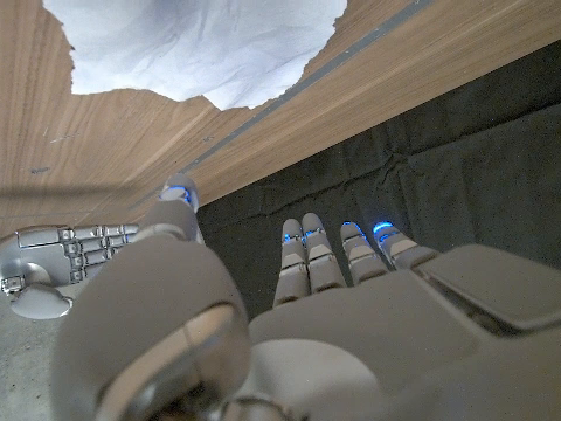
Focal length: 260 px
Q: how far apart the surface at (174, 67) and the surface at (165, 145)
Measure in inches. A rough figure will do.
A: Best guess: 6 inches.
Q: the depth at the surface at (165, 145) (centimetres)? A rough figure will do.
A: 36 centimetres, roughly.
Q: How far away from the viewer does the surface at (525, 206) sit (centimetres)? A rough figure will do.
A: Its depth is about 50 centimetres.
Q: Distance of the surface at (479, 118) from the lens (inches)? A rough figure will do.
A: I'd say 20 inches.
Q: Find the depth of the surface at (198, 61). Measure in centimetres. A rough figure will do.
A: Its depth is about 22 centimetres.
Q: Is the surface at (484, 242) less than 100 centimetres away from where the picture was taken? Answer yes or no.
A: yes
